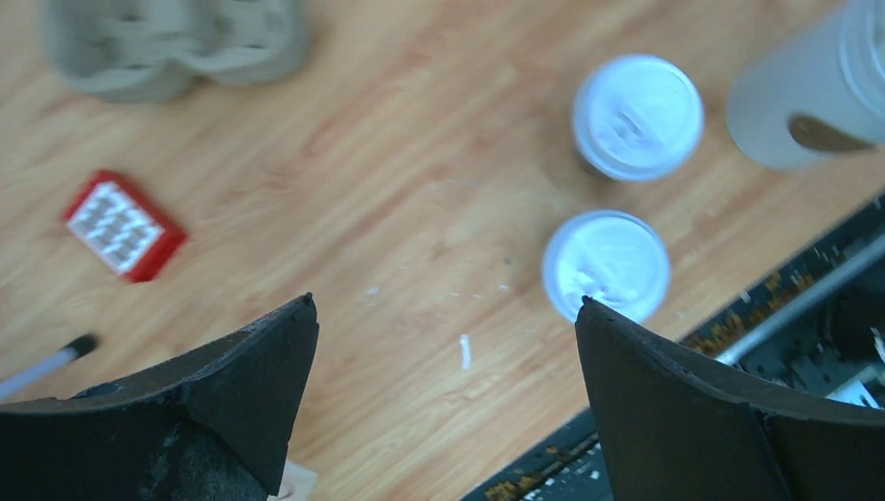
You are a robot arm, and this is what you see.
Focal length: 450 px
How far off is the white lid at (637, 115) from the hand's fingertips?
24.4 centimeters, roughly.

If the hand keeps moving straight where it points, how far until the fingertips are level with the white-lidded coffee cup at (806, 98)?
About 20.4 centimeters along the axis.

